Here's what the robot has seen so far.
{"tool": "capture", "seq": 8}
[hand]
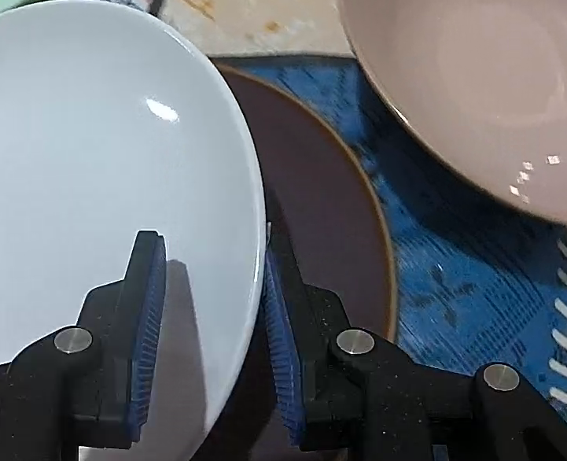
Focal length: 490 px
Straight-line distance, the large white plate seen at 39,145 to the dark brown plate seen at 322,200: 0.10 meters.
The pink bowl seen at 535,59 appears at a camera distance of 0.18 meters.
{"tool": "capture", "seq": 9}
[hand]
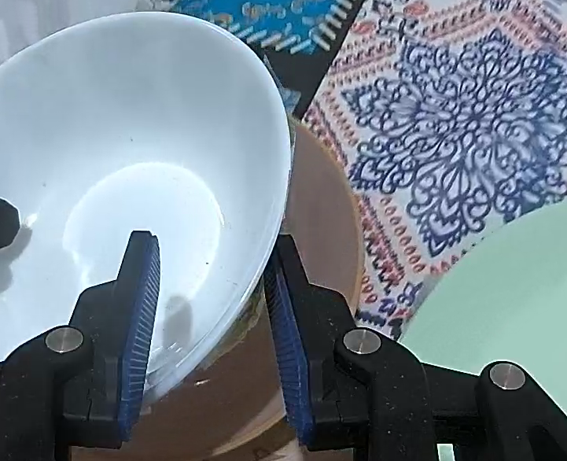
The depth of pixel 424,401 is 0.07 meters.
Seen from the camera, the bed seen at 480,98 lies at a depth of 0.23 meters.
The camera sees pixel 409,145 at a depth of 0.23 meters.
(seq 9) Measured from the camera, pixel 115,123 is 0.17 meters away.
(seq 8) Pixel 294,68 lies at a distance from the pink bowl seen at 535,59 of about 0.11 meters.
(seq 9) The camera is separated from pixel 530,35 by 0.24 meters.
